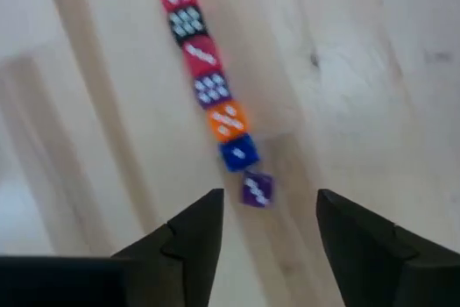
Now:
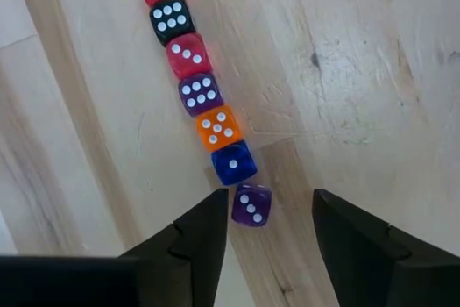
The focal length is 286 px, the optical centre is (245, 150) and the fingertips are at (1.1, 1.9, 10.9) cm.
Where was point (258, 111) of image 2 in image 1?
[263, 104]
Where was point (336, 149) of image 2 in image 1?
[333, 140]
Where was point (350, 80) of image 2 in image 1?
[345, 78]
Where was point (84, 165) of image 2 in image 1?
[106, 153]
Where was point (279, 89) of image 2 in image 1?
[282, 85]
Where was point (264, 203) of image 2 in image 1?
[268, 187]
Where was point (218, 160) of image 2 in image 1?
[227, 150]
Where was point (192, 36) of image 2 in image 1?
[205, 38]
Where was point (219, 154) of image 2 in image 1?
[228, 144]
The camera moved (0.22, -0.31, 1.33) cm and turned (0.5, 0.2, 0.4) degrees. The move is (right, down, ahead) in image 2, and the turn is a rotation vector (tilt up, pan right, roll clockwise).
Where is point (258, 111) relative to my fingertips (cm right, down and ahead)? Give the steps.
Match in image 1: (263, 104)
Lens distortion: small
Without the rotation = (263, 104) rotated by (-0.5, -0.2, -0.4) degrees = (262, 106)
Disparity in y = 106 − 111 = -5 px, too small to triangulate
Estimated depth ≈ 11.3 cm
Right of the camera = (x − centre x) × depth / focal length = (258 − 245) × 11.3 / 286 = 0.5 cm
Down from the camera = (y − centre y) × depth / focal length = (111 − 150) × 11.3 / 286 = -1.5 cm
Offset = (right, down, depth) − fingertips = (0.5, -1.5, 11.3) − (1.1, 1.9, 10.9) = (-0.6, -3.4, 0.4) cm
Between the fingers? no
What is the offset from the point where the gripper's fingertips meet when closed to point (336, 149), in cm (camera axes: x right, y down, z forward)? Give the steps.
Match in image 1: (333, 140)
Lens distortion: small
Without the rotation = (333, 140) rotated by (-0.5, -0.2, -0.4) degrees = (332, 142)
Disparity in y = 142 − 149 = -7 px, too small to triangulate
Estimated depth ≈ 11.3 cm
Right of the camera = (x − centre x) × depth / focal length = (336 − 245) × 11.3 / 286 = 3.6 cm
Down from the camera = (y − centre y) × depth / focal length = (149 − 150) × 11.3 / 286 = 0.0 cm
Offset = (right, down, depth) − fingertips = (3.6, 0.0, 11.3) − (1.1, 1.9, 10.9) = (2.5, -1.9, 0.4) cm
Between the fingers? maybe
